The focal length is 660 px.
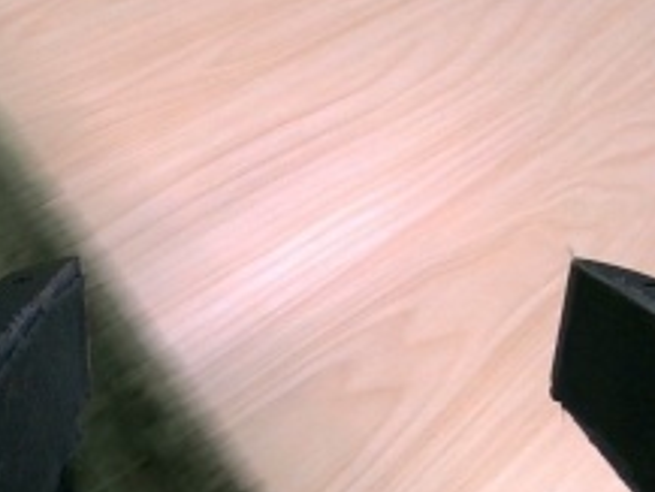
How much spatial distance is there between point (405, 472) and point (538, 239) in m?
0.136

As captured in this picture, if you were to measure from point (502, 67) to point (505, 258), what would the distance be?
0.415 feet

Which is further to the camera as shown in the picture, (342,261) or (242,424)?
(342,261)

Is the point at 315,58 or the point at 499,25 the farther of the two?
the point at 499,25

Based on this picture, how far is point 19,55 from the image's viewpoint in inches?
12.30

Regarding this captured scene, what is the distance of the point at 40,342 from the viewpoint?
0.077 meters

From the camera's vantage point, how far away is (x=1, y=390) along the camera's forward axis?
0.218 feet

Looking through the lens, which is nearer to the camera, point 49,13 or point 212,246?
point 212,246

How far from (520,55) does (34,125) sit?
0.272 m

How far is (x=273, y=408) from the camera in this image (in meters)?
0.256

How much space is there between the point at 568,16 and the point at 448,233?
0.194 m

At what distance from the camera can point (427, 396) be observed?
0.900ft

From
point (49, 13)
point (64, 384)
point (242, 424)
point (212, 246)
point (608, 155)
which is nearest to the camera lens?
point (64, 384)

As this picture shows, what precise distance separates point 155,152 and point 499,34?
220 millimetres

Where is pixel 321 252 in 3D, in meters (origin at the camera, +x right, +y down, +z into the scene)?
(-0.004, 0.003, 0.297)

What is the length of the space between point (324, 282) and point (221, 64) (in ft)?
0.429

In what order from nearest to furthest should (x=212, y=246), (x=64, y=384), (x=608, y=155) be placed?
(x=64, y=384) → (x=212, y=246) → (x=608, y=155)

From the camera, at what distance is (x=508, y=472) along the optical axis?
0.873 ft

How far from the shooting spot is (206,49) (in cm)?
34.0

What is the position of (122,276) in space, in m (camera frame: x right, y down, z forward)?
(-0.087, 0.013, 0.268)

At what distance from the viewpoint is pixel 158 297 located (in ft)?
0.879

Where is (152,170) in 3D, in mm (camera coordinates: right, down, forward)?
(-81, -35, 297)

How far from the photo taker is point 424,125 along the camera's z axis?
348 millimetres
